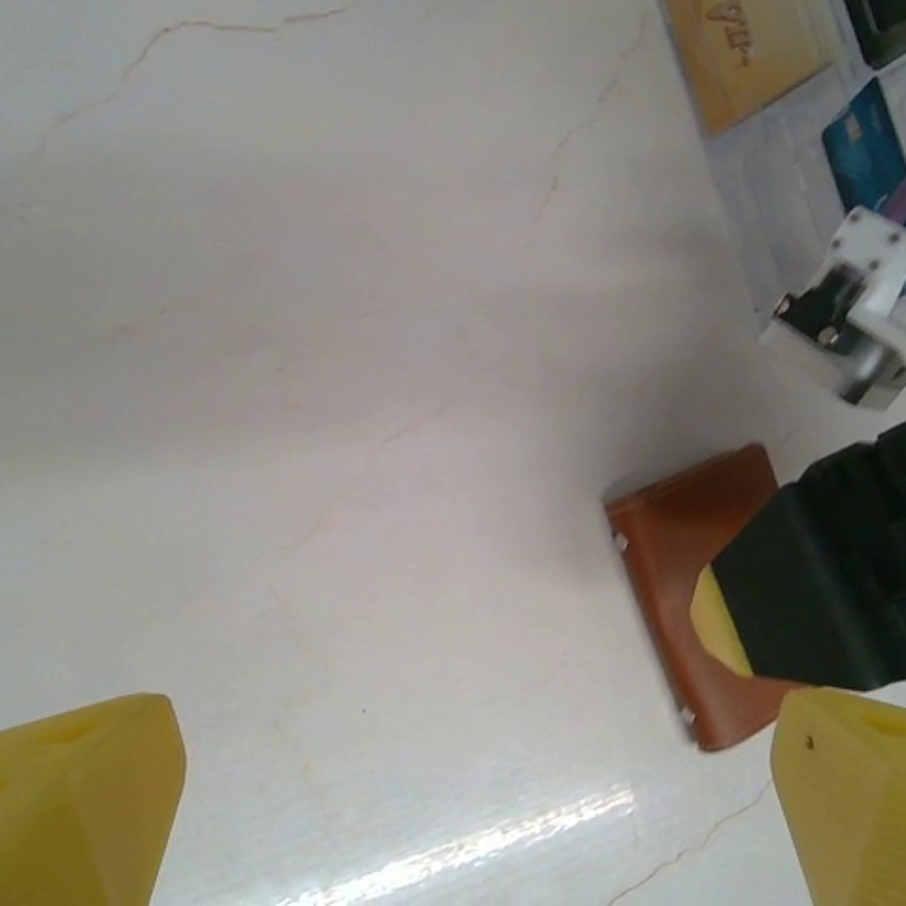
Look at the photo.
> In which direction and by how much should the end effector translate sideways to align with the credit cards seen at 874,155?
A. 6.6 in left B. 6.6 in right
B
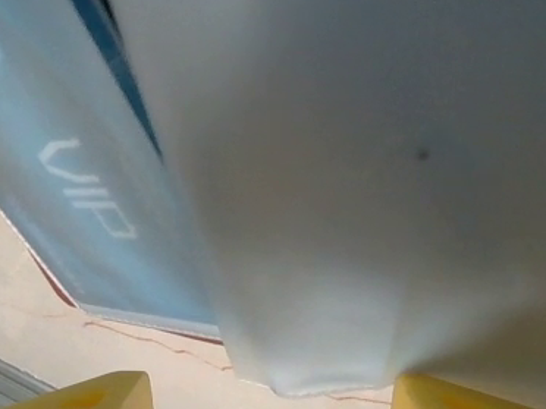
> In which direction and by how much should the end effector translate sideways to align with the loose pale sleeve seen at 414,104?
0.6 in right
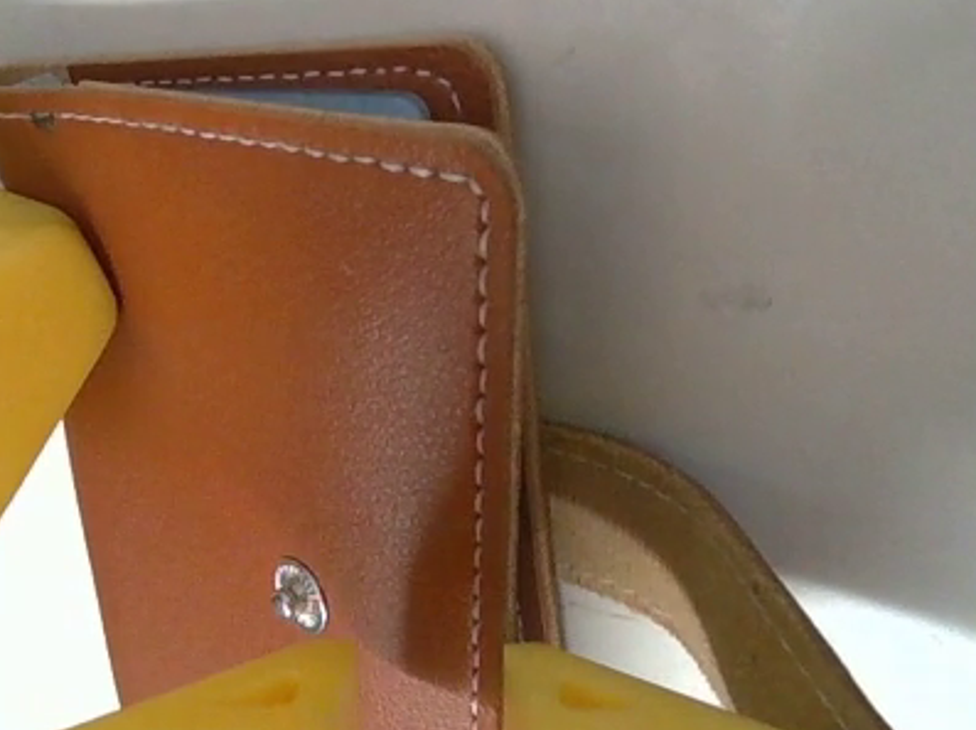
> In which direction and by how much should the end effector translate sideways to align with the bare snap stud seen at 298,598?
0.6 in left
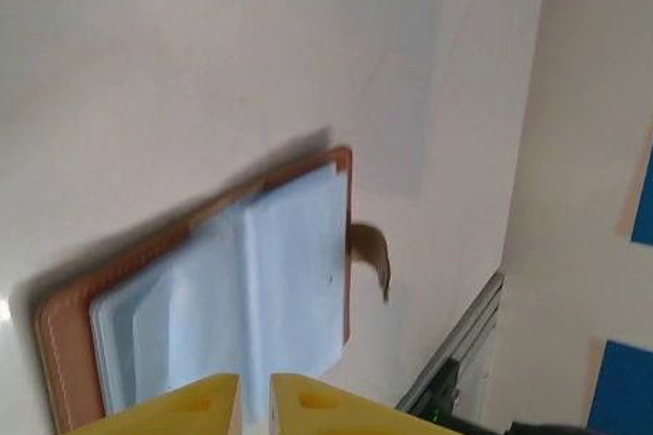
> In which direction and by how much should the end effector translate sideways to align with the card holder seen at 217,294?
0.5 in left
